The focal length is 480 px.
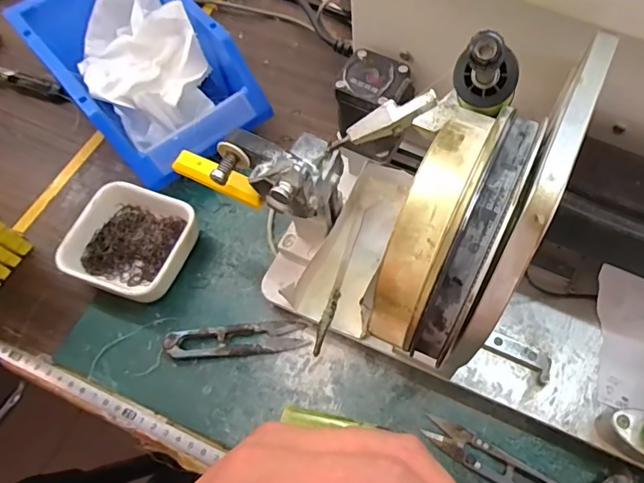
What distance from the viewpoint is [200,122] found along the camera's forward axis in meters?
0.404

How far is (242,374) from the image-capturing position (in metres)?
0.352

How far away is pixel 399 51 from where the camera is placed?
0.332 metres

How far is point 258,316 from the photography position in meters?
0.371

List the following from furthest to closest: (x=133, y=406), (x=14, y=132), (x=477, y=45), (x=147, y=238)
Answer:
(x=14, y=132) > (x=147, y=238) > (x=133, y=406) > (x=477, y=45)

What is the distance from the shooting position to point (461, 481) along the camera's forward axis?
302 mm

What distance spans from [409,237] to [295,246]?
18.7 cm

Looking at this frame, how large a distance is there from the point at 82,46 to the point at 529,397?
465 mm

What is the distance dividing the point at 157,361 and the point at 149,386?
1.8 cm

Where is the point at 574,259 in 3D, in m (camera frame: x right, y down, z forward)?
(0.195, 0.014, 0.343)

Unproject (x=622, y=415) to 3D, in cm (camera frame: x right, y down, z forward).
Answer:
(18.7, 10.8, 26.6)

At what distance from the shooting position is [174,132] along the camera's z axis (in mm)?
400

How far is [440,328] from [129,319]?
0.272 meters

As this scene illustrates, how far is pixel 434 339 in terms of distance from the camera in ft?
0.614

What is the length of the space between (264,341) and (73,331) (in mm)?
144

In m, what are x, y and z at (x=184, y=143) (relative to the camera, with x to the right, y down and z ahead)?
(-0.105, -0.076, 0.401)

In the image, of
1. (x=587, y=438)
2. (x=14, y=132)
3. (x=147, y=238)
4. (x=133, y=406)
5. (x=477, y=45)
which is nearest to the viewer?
(x=477, y=45)

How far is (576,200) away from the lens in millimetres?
259

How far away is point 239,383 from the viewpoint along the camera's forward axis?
1.145 feet

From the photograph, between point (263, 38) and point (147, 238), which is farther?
point (263, 38)

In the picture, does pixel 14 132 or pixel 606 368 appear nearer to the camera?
pixel 606 368

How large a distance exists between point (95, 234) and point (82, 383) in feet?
0.365

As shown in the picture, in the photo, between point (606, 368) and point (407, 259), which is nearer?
point (407, 259)
